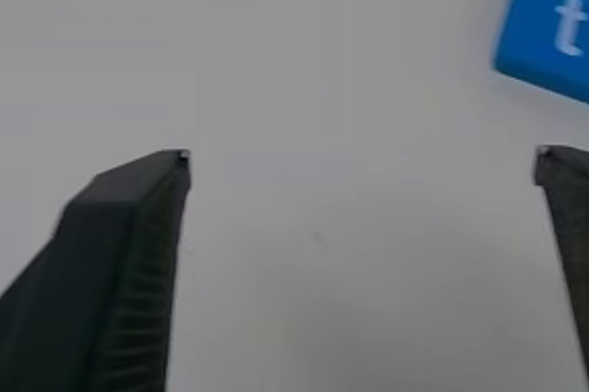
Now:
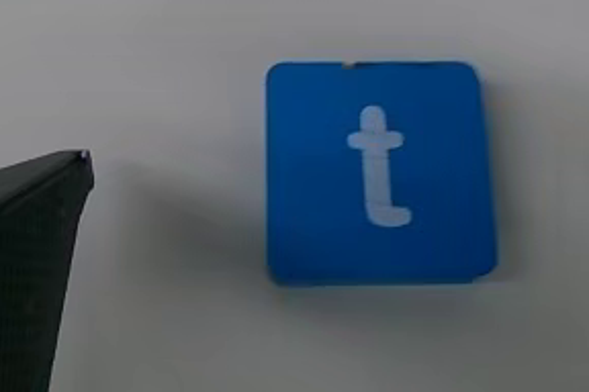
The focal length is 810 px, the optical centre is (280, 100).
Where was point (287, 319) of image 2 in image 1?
[508, 99]
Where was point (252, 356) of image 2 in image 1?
[485, 109]
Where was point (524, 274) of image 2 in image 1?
out of view
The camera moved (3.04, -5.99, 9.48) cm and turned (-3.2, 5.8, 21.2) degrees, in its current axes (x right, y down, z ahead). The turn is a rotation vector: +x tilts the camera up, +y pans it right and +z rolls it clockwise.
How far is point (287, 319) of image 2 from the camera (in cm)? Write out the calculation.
Match in image 1: (508, 99)
Lens distortion: small
With the camera's turn undone = (508, 99) rotated by (3.2, -5.8, -21.2) degrees = (401, -11)
Parallax in y = -11 - 319 = -330 px
Pixels from centre = -11 - 100 = -111 px
Depth = (focal length * move down - pixels from centre * move ahead) / parallax = (810 * (-5.99) - (-111) * 9.48) / (-330) = (-4851.9 - (-1052.28)) / (-330) = -3799.62 / (-330) = 11.5 cm
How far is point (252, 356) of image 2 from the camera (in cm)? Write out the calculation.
Match in image 1: (485, 109)
Lens distortion: small
With the camera's turn undone = (485, 109) rotated by (3.2, -5.8, -21.2) degrees = (383, 6)
Parallax in y = 6 - 356 = -350 px
Pixels from centre = 6 - 100 = -94 px
Depth = (focal length * move down - pixels from centre * move ahead) / parallax = (810 * (-5.99) - (-94) * 9.48) / (-350) = (-4851.9 - (-891.12)) / (-350) = -3960.78 / (-350) = 11.3 cm
